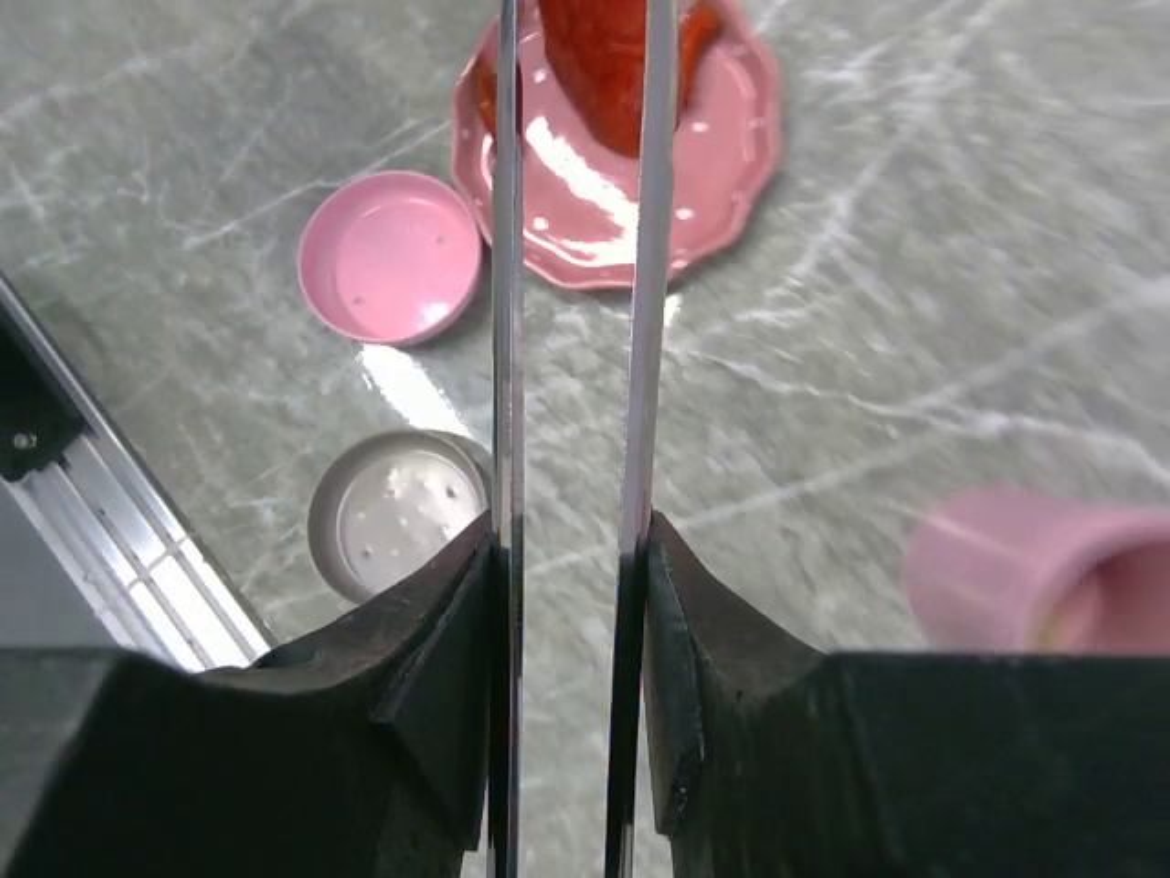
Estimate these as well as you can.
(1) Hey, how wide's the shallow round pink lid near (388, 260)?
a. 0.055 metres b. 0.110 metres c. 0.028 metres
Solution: b
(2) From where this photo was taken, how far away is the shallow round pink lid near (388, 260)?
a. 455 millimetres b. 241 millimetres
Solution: a
